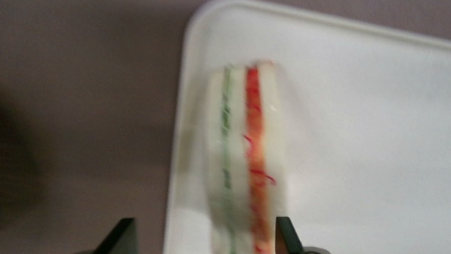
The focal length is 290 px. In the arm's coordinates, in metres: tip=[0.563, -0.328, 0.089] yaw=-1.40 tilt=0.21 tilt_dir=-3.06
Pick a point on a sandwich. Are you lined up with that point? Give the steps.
Sandwich: at (243, 187)
Where the gripper would land: (224, 207)
Error right in the image ≈ 0.011 m
Error up in the image ≈ 0.010 m
Image right, in the arm's axes = (cos(yaw), sin(yaw)) = (cos(-1.40), sin(-1.40)) = (0.170, -0.985)
Image up, in the arm's axes = (-sin(yaw), cos(yaw)) = (0.985, 0.170)
Move = error right × image right + error up × image up = 0.011 × (0.170, -0.985) + 0.010 × (0.985, 0.170) = (0.012, -0.009) m
Target = tip + move = (0.563, -0.328) + (0.012, -0.009) = (0.575, -0.337) m
Length of the move = √(0.012² + (-0.009)²) = 0.015 m
Lined up (within 0.02 m)? 0.015 < 0.02, so yes
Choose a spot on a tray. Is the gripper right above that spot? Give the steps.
Tray: at (377, 141)
Where the gripper would land: (224, 207)
Error right in the image ≈ 0.122 m
Error up in the image ≈ 0.010 m
Image right, in the arm's axes = (cos(yaw), sin(yaw)) = (cos(-1.40), sin(-1.40)) = (0.170, -0.985)
Image up, in the arm's axes = (-sin(yaw), cos(yaw)) = (0.985, 0.170)
Move = error right × image right + error up × image up = 0.122 × (0.170, -0.985) + 0.010 × (0.985, 0.170) = (0.031, -0.118) m
Target = tip + move = (0.563, -0.328) + (0.031, -0.118) = (0.594, -0.446) m
Length of the move = √(0.031² + (-0.118)²) = 0.122 m
Lined up (within 0.02 m)? 0.122 ≥ 0.02, so no
